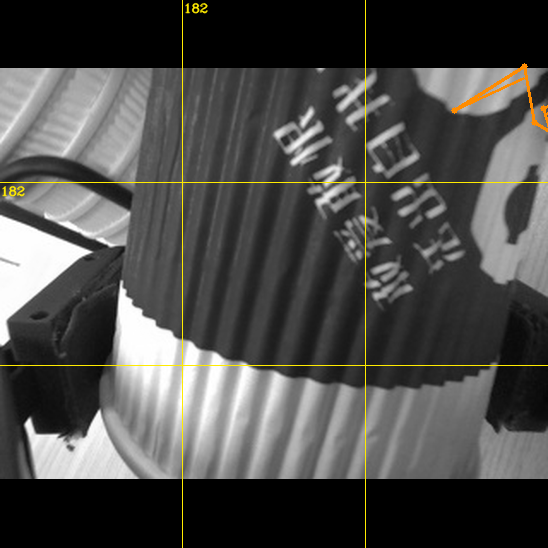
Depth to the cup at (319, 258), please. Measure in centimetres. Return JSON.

{"value_cm": 4.6}

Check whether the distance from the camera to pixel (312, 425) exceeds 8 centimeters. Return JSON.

{"value": false}

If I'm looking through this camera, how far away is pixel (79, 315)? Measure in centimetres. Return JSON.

{"value_cm": 6.5}

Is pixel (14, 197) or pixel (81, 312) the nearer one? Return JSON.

{"value": "pixel (81, 312)"}

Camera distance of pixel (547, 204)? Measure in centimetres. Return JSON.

{"value_cm": 14.1}

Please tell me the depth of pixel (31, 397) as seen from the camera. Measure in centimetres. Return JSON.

{"value_cm": 6.4}

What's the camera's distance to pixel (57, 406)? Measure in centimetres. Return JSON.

{"value_cm": 6.5}

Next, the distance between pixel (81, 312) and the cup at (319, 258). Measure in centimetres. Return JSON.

{"value_cm": 4.6}

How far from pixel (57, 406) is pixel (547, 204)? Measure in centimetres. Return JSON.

{"value_cm": 16.6}

